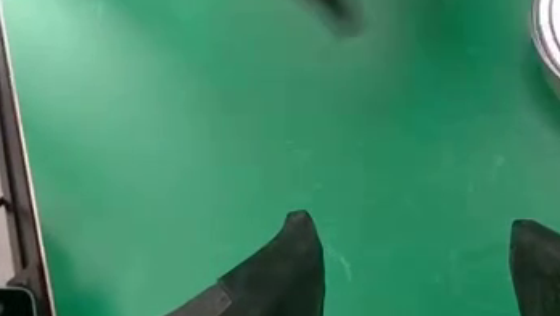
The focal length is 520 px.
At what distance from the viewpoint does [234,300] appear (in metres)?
0.071

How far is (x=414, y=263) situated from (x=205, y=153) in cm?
12.9

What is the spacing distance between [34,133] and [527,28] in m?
0.305

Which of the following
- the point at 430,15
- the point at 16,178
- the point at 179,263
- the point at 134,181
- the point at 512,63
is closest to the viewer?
the point at 512,63

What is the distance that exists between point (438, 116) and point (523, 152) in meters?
0.041

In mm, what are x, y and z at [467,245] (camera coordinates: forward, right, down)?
(200, 75, 36)

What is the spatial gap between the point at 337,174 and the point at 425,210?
46 mm

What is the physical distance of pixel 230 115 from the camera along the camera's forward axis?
284 mm

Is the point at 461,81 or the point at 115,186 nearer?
the point at 461,81

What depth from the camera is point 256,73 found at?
0.928 feet

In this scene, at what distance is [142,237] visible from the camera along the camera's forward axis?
29.2 cm

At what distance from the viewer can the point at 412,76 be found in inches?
9.21

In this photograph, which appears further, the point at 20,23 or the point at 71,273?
the point at 20,23

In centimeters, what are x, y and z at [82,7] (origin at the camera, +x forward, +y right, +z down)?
(37.7, -13.0, -10.2)

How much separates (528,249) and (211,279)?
0.638 feet

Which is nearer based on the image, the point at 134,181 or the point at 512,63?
the point at 512,63

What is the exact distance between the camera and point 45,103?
1.202 feet

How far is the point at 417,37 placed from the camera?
0.781 ft

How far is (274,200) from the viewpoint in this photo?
255 mm

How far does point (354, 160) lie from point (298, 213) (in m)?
0.037

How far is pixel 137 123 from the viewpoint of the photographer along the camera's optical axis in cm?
31.9

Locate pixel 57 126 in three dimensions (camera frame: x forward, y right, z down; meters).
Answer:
(0.355, -0.137, -0.020)

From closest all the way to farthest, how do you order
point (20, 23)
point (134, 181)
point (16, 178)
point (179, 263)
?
point (179, 263), point (134, 181), point (16, 178), point (20, 23)
